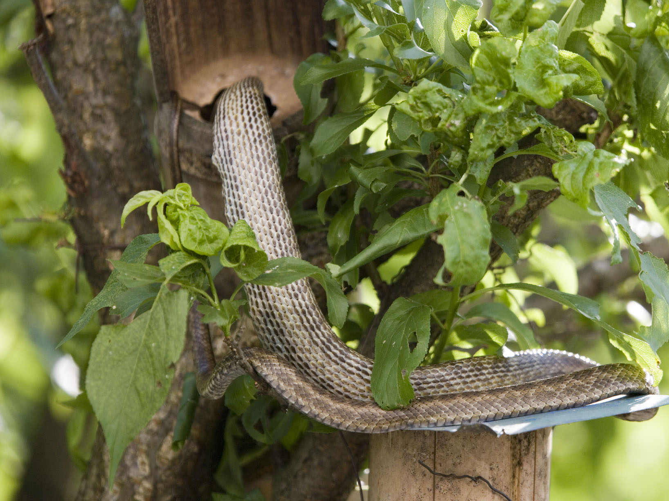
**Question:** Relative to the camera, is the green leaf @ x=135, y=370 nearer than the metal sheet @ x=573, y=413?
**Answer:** Yes.

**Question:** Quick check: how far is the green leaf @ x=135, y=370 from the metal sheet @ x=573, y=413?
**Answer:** Approximately 27.1 centimeters.

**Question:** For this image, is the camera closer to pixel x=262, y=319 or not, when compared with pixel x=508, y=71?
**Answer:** No.

